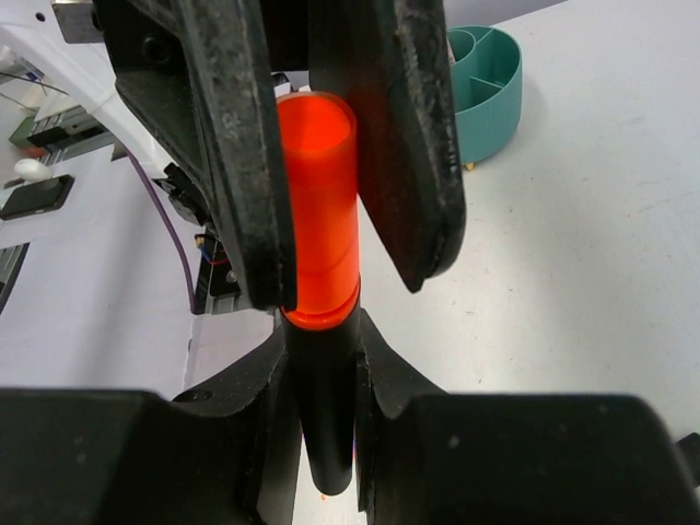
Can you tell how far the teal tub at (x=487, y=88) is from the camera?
43.4 cm

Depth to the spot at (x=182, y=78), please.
9.8 cm

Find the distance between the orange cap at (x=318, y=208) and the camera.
6.9 cm

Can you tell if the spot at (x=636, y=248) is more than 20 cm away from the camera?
yes

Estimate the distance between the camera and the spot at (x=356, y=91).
6.3 cm

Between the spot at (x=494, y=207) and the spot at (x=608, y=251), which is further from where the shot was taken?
the spot at (x=494, y=207)

